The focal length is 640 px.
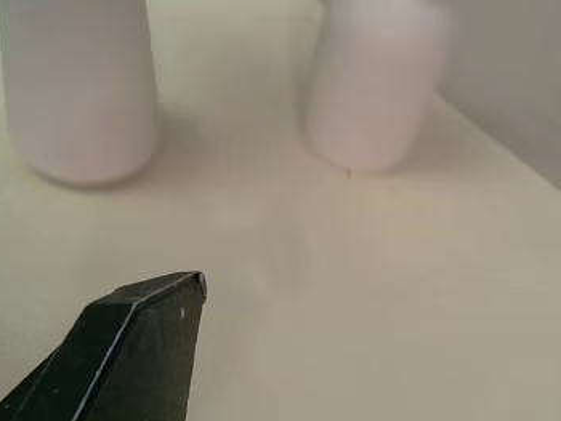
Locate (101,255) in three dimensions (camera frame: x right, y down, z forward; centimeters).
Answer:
(-8.9, 2.3, 32.8)

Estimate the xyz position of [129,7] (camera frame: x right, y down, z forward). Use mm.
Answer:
(-70, -96, 309)

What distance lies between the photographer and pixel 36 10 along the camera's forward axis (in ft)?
0.95

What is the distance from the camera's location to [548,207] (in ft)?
1.31

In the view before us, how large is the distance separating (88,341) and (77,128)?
0.934 ft

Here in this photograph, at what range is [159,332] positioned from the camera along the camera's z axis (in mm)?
83

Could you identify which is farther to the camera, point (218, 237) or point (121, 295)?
point (218, 237)

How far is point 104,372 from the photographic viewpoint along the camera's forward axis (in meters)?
0.07

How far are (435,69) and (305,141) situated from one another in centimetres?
9.3

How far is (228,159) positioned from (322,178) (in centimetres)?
5.8

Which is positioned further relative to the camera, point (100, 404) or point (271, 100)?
point (271, 100)

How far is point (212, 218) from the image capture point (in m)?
0.36

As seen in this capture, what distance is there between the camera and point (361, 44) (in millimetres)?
360

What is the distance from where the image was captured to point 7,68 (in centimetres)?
33.1

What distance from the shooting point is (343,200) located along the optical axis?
0.38 meters

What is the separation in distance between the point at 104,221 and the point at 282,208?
0.10 m

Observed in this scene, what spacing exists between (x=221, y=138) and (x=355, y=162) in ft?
0.28

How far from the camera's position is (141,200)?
357mm

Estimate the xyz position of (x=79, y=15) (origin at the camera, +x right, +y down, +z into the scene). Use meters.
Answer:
(-0.088, -0.087, 0.293)

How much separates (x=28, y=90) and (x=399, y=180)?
217mm
